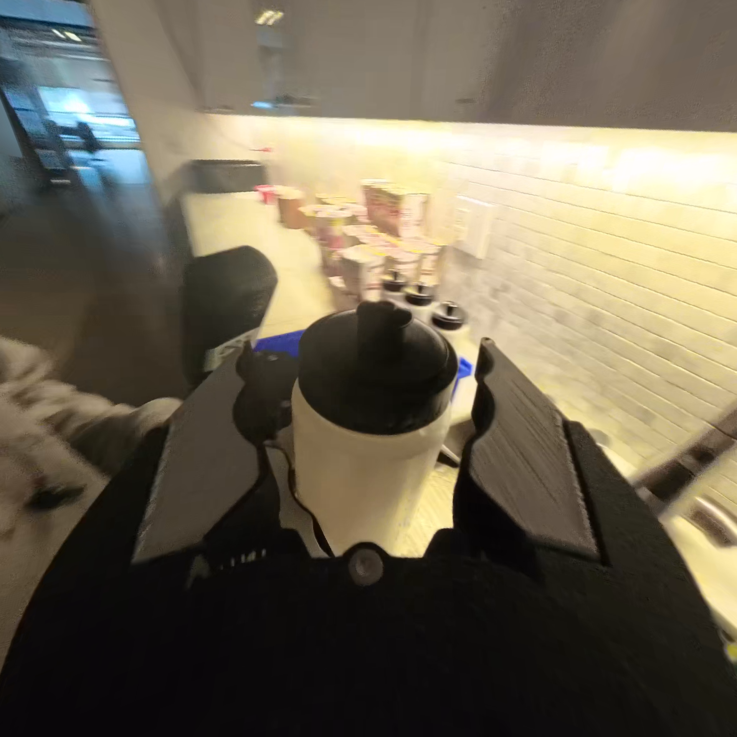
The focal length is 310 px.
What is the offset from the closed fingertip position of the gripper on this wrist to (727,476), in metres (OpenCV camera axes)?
(0.508, 0.168, 0.285)

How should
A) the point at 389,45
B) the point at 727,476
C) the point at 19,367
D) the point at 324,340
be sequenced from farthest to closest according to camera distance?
the point at 727,476 > the point at 389,45 > the point at 19,367 > the point at 324,340

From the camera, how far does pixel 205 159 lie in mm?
2427

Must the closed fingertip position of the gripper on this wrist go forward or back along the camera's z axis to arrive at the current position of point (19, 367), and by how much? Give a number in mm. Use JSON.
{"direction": "forward", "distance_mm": 94}

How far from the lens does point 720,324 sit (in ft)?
1.329

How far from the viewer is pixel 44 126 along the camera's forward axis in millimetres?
4818

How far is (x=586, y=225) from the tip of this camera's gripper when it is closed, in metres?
0.560

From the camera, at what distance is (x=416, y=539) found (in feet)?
1.806

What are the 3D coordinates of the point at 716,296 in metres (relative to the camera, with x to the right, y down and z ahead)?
(0.452, -0.094, 0.402)

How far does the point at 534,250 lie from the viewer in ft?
1.994

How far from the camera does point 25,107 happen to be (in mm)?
4623

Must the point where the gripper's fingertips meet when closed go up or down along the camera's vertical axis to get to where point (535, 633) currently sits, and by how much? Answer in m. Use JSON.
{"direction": "down", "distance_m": 0.053}

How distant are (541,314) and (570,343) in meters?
0.081

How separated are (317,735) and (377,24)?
1.799 feet

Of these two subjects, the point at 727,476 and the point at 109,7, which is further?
the point at 109,7

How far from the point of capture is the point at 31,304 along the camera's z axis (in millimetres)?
2626

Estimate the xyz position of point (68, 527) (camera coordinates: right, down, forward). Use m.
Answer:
(-0.184, 0.098, 0.190)

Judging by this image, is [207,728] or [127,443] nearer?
[207,728]

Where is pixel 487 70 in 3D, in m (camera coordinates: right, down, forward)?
(0.099, -0.249, 0.258)

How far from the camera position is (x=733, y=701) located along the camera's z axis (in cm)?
4.2

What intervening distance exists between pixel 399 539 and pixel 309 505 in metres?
0.055

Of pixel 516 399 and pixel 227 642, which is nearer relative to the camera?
pixel 227 642

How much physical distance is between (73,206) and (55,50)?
2026mm

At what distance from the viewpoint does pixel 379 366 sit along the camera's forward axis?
0.109m

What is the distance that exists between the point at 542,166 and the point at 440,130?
313mm

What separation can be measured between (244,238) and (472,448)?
5.588 ft

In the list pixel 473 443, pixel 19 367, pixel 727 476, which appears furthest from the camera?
pixel 727 476
